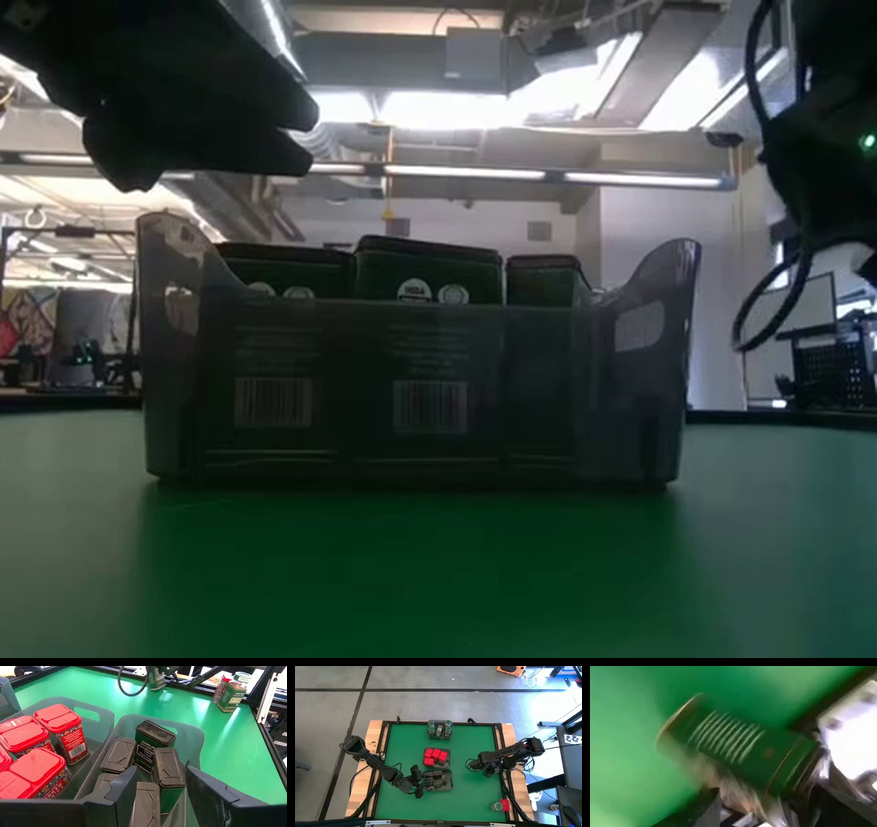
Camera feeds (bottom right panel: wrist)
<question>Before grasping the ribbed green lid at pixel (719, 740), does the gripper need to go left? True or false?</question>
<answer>True</answer>
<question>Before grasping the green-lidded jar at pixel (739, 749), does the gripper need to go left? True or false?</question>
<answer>True</answer>
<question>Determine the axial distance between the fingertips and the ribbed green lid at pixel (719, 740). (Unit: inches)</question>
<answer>0.8 inches</answer>
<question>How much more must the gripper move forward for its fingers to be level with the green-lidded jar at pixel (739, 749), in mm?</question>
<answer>12 millimeters</answer>
